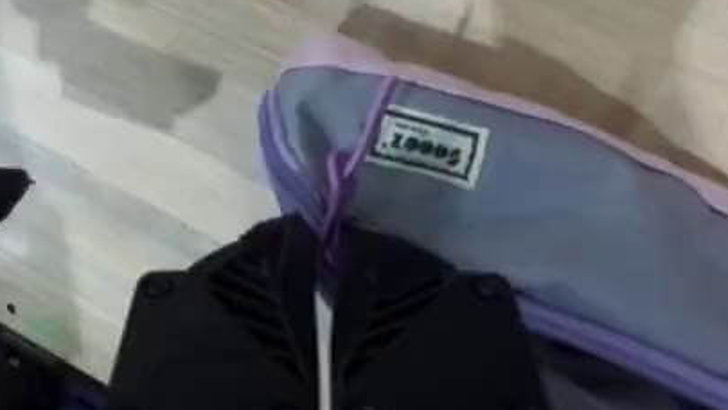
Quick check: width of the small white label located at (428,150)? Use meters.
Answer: Around 0.020 meters, I'd say.
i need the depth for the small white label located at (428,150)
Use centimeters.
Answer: It's 21.6 centimeters away.
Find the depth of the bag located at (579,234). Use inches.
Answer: 8.4 inches or so.
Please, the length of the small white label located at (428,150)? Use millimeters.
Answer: About 36 millimeters, I think.
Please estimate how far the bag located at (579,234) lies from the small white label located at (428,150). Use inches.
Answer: It's about 2.2 inches.
